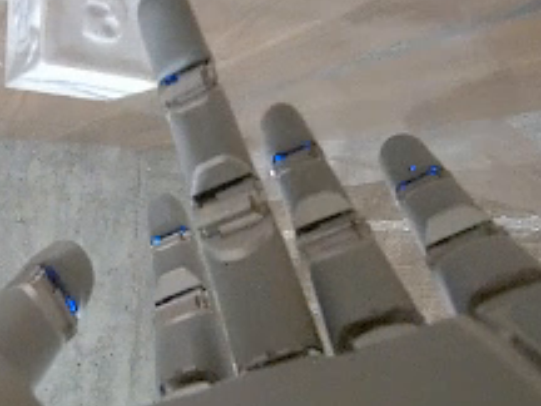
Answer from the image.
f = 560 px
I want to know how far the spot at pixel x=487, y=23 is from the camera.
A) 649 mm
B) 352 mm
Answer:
B
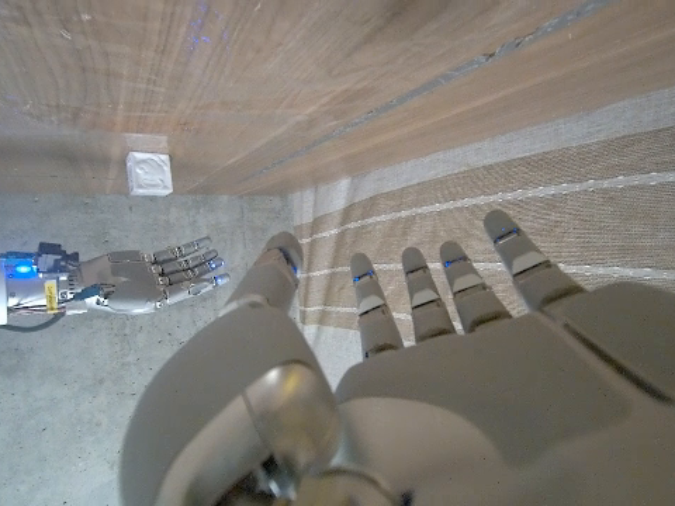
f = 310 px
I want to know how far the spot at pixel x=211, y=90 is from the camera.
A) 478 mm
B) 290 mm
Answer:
B
